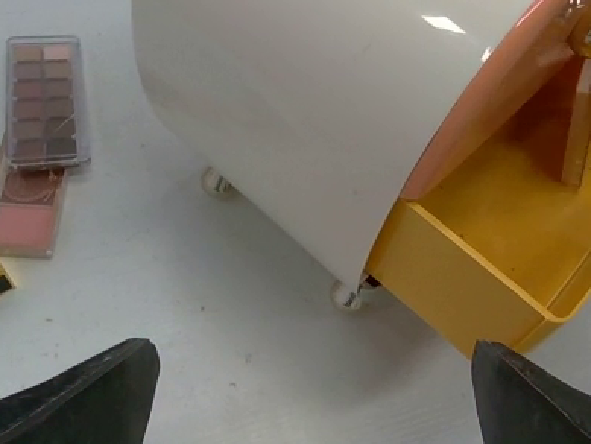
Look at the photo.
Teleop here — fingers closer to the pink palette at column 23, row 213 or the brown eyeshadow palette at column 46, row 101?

the pink palette

